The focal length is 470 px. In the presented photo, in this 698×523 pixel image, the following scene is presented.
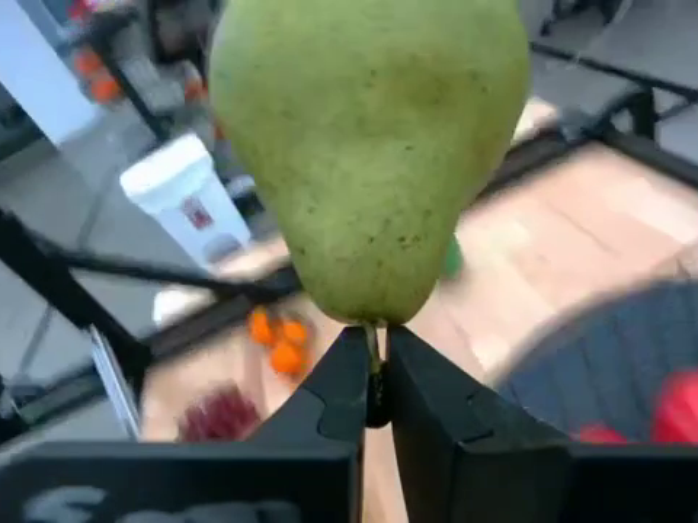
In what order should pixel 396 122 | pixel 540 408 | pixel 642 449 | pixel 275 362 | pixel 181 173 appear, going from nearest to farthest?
pixel 642 449 < pixel 396 122 < pixel 540 408 < pixel 275 362 < pixel 181 173

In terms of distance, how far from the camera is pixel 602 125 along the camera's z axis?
25.13 inches

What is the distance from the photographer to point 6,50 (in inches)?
179.39

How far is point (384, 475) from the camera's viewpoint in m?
0.428

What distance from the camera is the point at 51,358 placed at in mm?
2460

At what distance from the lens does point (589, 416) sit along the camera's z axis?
39.7 centimetres

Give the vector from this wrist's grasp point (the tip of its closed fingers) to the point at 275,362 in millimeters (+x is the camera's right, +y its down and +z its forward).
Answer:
(-91, 98, 432)

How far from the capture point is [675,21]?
2436 mm

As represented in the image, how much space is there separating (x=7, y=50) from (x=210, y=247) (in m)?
4.034

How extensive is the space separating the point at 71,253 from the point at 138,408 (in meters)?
0.227

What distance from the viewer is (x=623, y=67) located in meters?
2.320

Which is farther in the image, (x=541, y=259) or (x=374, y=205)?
(x=541, y=259)

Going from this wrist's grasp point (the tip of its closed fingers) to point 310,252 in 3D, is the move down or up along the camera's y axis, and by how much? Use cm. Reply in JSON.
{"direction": "up", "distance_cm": 2.1}

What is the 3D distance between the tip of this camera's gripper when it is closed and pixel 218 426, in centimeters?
45.1

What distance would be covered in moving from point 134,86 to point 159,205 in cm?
61.2

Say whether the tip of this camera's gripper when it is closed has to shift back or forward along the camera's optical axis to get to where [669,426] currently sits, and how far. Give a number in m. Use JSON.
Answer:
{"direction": "forward", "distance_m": 0.199}

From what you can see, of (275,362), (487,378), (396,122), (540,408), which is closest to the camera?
(396,122)

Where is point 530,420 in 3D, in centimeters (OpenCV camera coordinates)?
(2.4, 2.1, 6.4)

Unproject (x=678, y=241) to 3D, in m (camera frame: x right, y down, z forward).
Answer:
(0.333, -0.020, 0.490)

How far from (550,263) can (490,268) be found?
6.5 centimetres

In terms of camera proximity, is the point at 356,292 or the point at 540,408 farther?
the point at 540,408

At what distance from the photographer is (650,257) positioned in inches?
19.24

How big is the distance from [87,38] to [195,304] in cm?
199.6

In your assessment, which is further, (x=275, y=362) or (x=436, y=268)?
(x=275, y=362)

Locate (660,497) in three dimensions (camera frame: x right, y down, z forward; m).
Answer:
(0.023, 0.018, 0.036)

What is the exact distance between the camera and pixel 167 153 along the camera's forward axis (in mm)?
2255

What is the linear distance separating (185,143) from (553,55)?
208.6 cm
